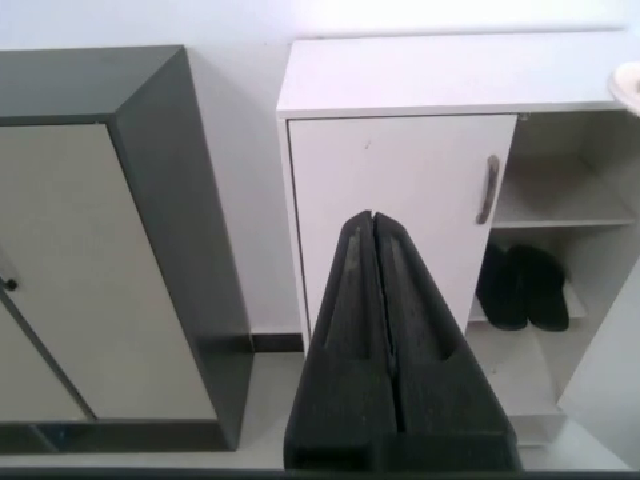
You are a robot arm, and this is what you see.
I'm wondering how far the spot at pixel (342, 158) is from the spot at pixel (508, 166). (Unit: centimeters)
Roughly 42.6 cm.
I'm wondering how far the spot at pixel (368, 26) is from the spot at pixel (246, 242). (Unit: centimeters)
Roughly 53.3 cm.
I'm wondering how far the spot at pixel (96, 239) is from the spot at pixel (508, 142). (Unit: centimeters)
Roughly 56.7 cm.
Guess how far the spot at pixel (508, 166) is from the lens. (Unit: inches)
Roughly 32.5 in.
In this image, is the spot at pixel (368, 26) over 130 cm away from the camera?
No.
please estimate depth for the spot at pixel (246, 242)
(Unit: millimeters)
Roughly 1042 mm.
